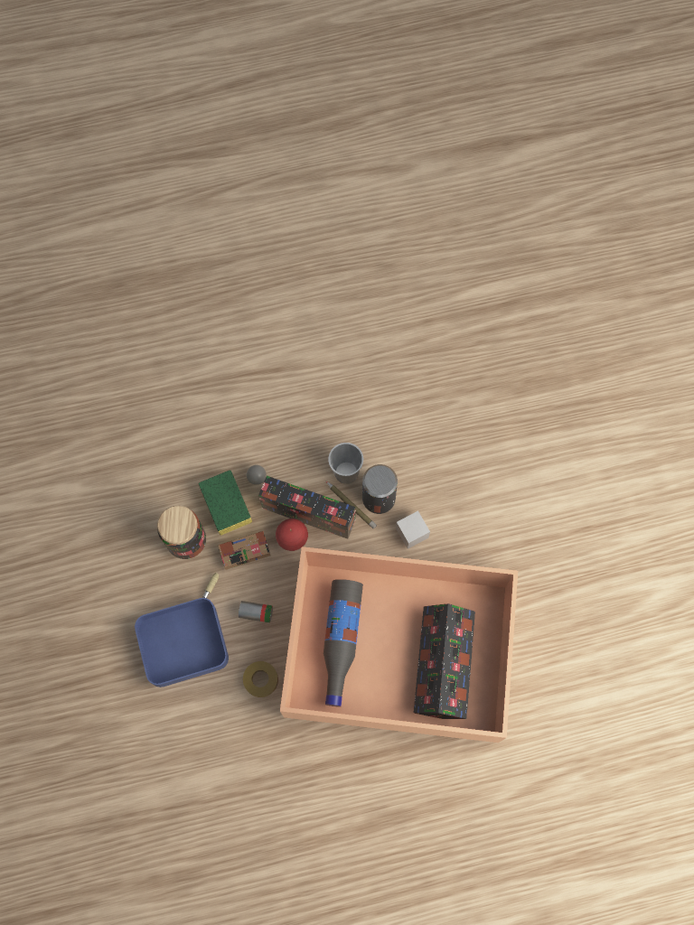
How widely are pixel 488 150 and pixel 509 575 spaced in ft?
3.248

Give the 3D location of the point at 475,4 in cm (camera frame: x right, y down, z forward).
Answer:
(30.0, -106.7, 255.5)

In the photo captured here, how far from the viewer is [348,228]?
2372 mm

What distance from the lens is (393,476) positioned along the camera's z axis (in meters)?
2.066

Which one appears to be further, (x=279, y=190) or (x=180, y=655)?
(x=279, y=190)

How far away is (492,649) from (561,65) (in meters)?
1.347

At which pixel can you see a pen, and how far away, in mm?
[351,503], 2166 mm

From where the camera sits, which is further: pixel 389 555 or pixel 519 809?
pixel 389 555

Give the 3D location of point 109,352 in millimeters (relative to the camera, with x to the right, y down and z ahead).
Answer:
(-494, -229, 2284)

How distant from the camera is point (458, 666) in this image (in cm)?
200.1

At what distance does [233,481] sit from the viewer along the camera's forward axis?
2.152 metres

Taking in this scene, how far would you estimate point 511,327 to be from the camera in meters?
2.295

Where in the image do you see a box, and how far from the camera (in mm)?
[244,550], 2124 mm

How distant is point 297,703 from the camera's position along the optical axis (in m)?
2.053

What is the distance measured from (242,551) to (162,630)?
21.5 cm

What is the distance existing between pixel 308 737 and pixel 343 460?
54.2 centimetres

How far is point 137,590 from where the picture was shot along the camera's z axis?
6.974 feet

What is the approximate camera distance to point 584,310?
2306mm

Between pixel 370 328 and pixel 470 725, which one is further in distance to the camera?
pixel 370 328
